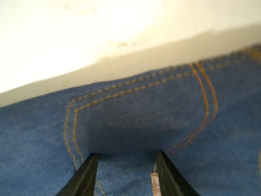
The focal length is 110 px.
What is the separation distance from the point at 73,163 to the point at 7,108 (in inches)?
3.13

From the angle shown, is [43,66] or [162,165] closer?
[162,165]

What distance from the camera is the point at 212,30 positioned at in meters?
0.102

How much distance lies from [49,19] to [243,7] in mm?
177

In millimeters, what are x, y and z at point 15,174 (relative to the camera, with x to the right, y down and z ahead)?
(-111, 68, 103)

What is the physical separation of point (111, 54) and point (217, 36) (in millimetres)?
98

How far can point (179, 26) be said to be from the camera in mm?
101

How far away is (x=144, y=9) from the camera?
0.323ft

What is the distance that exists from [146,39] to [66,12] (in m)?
0.078

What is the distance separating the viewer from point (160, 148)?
105 millimetres

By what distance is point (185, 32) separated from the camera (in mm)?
101

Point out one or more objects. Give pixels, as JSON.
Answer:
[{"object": "back pocket", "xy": [144, 110]}]

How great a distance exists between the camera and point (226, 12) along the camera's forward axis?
10.1cm

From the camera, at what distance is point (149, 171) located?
4.22 inches

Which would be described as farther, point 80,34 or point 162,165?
point 80,34

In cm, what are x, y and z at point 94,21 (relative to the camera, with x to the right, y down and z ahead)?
(-3.3, -6.6, 9.8)

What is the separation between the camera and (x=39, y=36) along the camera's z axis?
98mm
